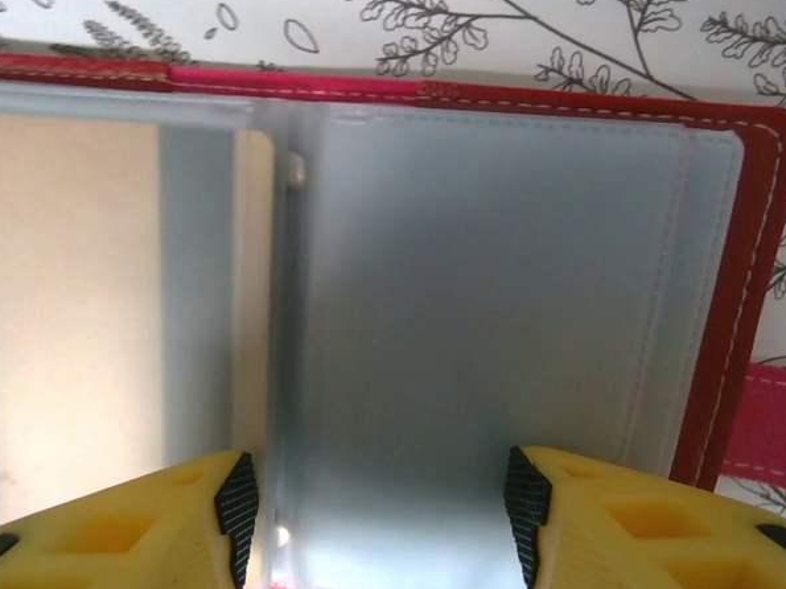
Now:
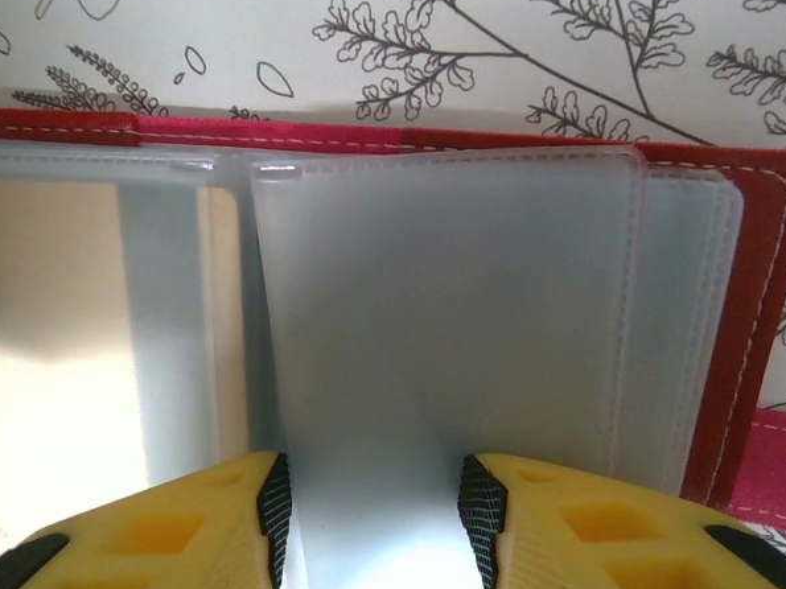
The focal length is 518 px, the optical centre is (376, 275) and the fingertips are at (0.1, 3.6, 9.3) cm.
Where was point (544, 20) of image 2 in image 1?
out of view
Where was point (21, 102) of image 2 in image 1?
[58, 53]
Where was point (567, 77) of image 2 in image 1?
[573, 38]
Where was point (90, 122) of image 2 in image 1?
[125, 69]
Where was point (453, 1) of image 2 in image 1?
out of view
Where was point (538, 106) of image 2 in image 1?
[546, 65]
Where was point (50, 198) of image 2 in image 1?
[85, 133]
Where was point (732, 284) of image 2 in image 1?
[730, 234]
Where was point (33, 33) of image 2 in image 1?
out of view
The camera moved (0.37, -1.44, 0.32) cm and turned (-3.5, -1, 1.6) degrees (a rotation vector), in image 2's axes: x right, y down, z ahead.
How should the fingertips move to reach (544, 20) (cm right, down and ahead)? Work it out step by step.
In image 1: out of view, so can't triangulate
Depth by eye ≈ 7.3 cm
Right of the camera = (x - centre x) × depth / focal length = (544 - 376) × 7.3 / 518 = 2.4 cm
Down from the camera = (y - centre y) × depth / focal length = (20 - 275) × 7.3 / 518 = -3.6 cm
From the fingertips = (right, down, depth) - fingertips = (2.4, -3.6, 7.3) - (0.1, 3.6, 9.3) = (2.3, -7.2, -2.0) cm
Between the fingers? no
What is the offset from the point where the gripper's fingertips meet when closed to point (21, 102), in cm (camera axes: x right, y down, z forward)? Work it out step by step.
In image 1: (58, 53)
Lens distortion: small
Corrected for the turn = (58, 53) rotated by (3.5, 1, -1.6) degrees = (55, 26)
Shift in y = 26 - 102 = -76 px
Pixels from centre = 26 - 275 = -249 px
Depth = (focal length × move down - pixels from centre × move ahead) / shift = (518 × (-1.44) - (-249) × 0.32) / (-76) = (-745.92 - (-79.68)) / (-76) = -666.24 / (-76) = 8.8 cm
Right of the camera = (x - centre x) × depth / focal length = (21 - 376) × 8.8 / 518 = -6.0 cm
Down from the camera = (y - centre y) × depth / focal length = (102 - 275) × 8.8 / 518 = -2.9 cm
From the fingertips = (right, down, depth) - fingertips = (-6.0, -2.9, 8.8) - (0.1, 3.6, 9.3) = (-6.1, -6.5, -0.5) cm
Between the fingers? no
